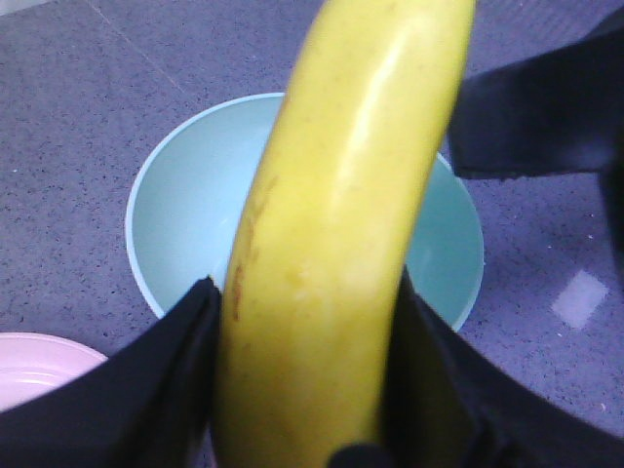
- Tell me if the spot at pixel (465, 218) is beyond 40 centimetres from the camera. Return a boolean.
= False
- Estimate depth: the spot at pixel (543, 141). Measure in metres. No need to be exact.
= 0.12
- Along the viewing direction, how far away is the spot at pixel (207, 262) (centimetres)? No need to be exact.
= 32
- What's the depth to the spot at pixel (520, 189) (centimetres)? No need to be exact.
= 44
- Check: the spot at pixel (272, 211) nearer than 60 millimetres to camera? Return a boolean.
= False
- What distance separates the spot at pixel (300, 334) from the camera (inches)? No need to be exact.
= 4
